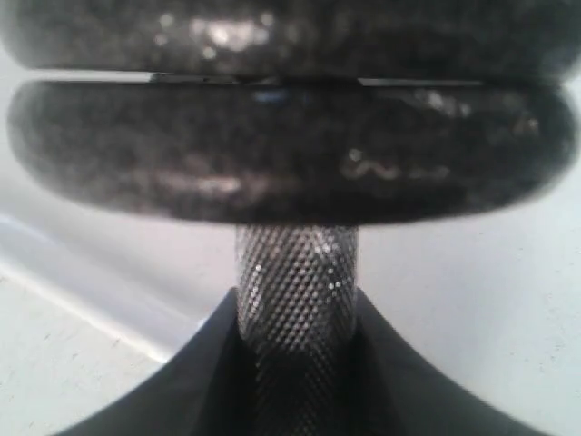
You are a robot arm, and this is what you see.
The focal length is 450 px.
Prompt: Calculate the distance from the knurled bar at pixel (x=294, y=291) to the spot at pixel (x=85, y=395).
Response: 145 mm.

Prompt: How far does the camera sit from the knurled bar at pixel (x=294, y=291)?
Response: 81 mm.

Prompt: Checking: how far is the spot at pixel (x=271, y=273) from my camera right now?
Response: 81 mm.

